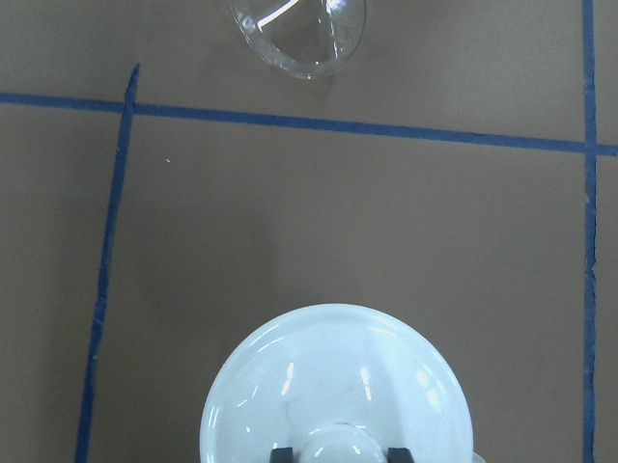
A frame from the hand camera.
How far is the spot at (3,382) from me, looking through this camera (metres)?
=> Approx. 0.355 metres.
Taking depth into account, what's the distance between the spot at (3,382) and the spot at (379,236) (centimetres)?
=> Approx. 32.3 centimetres.
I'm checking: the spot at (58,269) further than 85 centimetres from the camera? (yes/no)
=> No.
